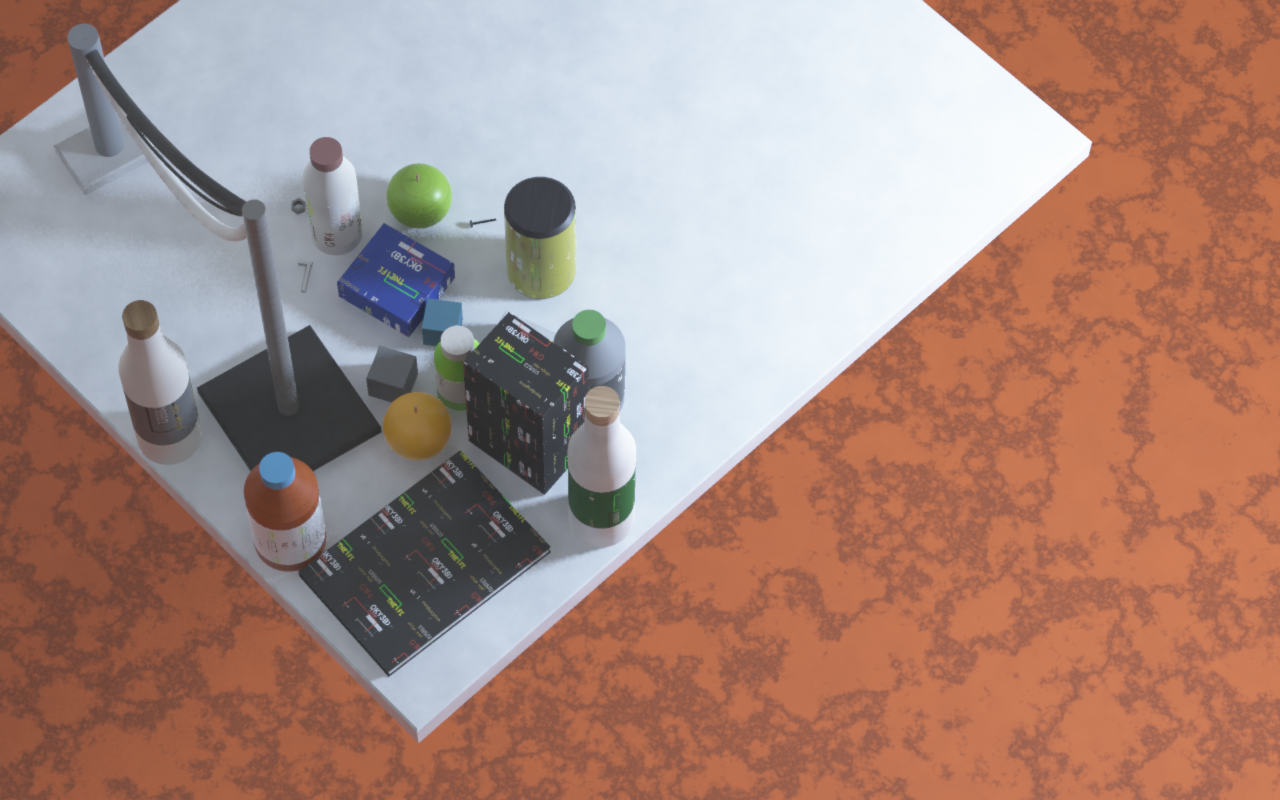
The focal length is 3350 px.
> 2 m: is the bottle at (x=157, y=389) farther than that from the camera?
Yes.
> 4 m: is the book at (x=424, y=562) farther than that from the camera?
No.
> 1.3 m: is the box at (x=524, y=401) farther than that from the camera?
Yes.
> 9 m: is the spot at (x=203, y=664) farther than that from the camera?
No.
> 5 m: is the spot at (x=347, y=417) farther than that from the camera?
No.
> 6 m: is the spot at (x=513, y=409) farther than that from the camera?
No.
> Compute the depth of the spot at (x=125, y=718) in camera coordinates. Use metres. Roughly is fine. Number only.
3.7
